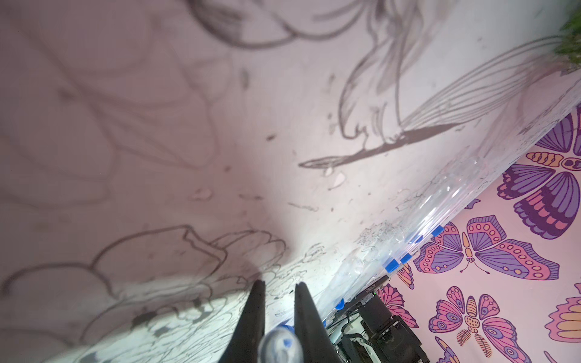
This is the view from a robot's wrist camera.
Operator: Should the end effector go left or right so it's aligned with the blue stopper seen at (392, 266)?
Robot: To grasp the blue stopper seen at (392, 266), the jaws have to slide right.
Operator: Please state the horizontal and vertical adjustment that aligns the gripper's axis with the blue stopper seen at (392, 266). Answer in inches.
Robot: To center the blue stopper seen at (392, 266) on the tool axis, the gripper moves 5.1 inches to the right and 4.1 inches down.
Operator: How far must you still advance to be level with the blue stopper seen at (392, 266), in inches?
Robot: In the pointing direction, the distance still to close between the jaws and the blue stopper seen at (392, 266) is 4.1 inches.
